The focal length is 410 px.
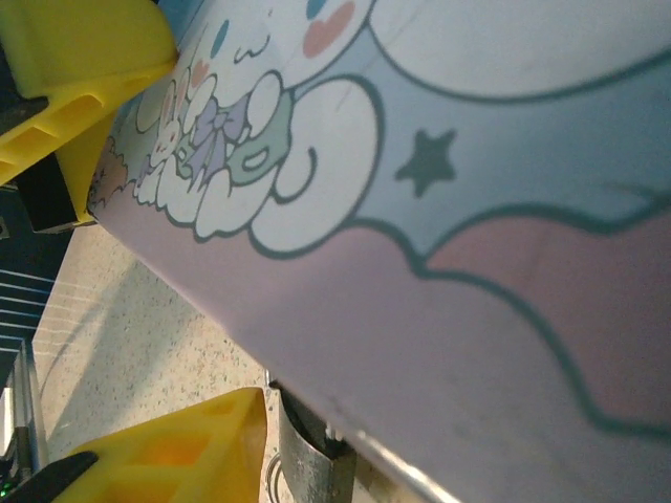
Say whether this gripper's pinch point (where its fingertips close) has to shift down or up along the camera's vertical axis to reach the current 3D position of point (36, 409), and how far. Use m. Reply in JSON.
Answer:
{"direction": "down", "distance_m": 0.120}

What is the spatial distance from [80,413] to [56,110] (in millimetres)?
311

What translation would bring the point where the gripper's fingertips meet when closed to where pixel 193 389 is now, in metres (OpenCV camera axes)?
(-0.071, 0.030, 0.105)

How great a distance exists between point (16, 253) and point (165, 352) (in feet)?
1.582

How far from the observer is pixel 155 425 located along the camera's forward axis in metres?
0.073

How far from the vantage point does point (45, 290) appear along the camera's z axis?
591 millimetres

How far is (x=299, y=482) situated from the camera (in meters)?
0.107

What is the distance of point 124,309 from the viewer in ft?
1.002

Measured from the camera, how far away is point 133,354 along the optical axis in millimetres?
266

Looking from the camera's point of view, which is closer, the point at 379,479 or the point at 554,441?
the point at 554,441

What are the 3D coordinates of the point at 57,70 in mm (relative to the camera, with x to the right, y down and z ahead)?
(-52, -34, 75)

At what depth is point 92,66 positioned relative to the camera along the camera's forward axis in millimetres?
79

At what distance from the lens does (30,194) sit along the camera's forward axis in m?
0.148

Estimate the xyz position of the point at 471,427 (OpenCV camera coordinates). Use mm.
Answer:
(11, 15, 35)

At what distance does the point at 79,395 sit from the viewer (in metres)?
0.326

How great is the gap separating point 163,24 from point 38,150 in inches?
1.59

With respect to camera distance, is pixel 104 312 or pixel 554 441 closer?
pixel 554 441

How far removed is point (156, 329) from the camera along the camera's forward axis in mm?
249

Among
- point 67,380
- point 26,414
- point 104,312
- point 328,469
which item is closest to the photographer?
point 328,469

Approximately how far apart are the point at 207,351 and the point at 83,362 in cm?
21.3

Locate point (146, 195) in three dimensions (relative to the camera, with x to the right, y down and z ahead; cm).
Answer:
(-4.0, -1.3, 8.5)

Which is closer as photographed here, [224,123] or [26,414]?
[224,123]

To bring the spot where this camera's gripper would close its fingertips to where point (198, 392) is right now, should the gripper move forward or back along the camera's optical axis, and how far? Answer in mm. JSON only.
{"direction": "forward", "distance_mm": 100}

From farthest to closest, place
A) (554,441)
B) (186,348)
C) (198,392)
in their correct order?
(186,348) > (198,392) > (554,441)

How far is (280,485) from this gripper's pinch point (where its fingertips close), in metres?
0.065

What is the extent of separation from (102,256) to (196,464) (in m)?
0.394

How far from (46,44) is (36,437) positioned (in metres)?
0.430
